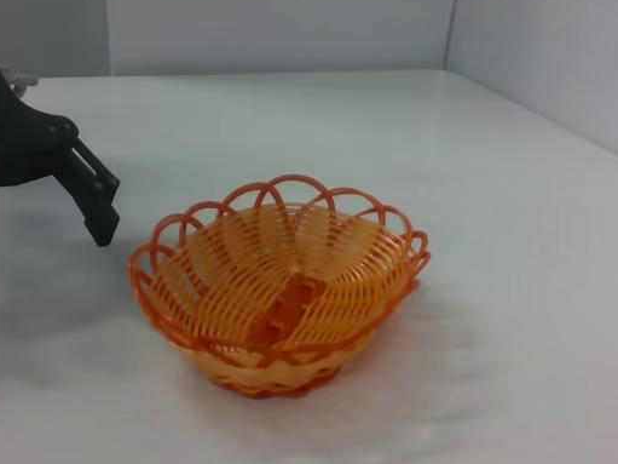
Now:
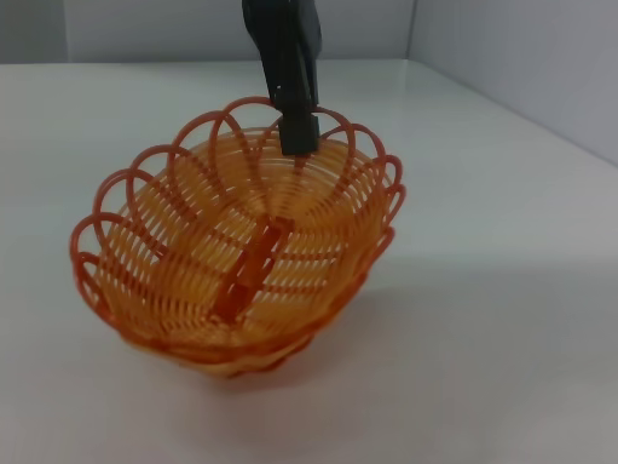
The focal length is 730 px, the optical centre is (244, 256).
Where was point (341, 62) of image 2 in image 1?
[378, 74]
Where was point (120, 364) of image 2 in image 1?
[174, 371]
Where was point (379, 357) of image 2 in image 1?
[427, 368]
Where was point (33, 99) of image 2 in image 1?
[78, 114]
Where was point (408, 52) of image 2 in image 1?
[445, 62]
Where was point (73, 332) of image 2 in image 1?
[128, 340]
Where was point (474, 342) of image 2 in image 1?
[522, 353]
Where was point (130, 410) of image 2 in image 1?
[186, 415]
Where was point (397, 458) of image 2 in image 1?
out of view
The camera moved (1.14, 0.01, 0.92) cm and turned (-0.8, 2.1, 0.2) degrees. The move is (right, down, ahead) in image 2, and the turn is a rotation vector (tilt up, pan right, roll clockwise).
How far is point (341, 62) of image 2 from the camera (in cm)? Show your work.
Match in image 1: (378, 74)
Lens distortion: small
With the camera's turn undone = (378, 74) rotated by (0.8, -2.1, -0.2) degrees = (350, 64)
Disparity in x = 350 − 341 = 9 px, too small to triangulate
Depth by eye ≈ 87.0 cm
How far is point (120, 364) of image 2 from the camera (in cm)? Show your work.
Match in image 1: (174, 371)
Lens distortion: small
With the camera's turn undone = (174, 371) rotated by (0.8, -2.1, -0.2) degrees = (147, 361)
Disparity in x = 147 − 120 = 27 px
Pixels from centre = 147 − 244 = -97 px
Depth = (focal length × move right − pixels from centre × move ahead) ÷ disparity = (730 × 1.14 − (-97) × 0.92) ÷ 27 = (832.2 − (-89.24)) ÷ 27 = 921.44 ÷ 27 = 34.1 cm
